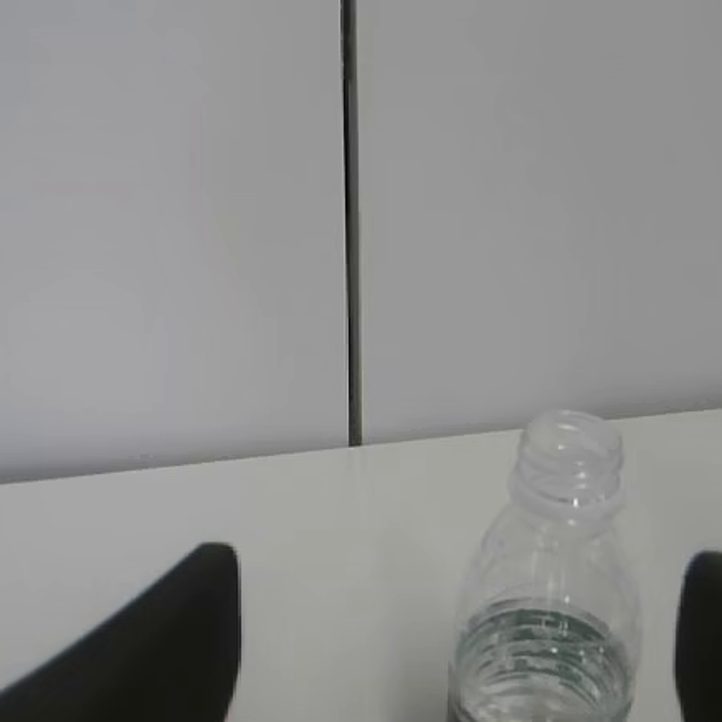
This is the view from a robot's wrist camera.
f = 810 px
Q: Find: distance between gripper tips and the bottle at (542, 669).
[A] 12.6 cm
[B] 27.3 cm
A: A
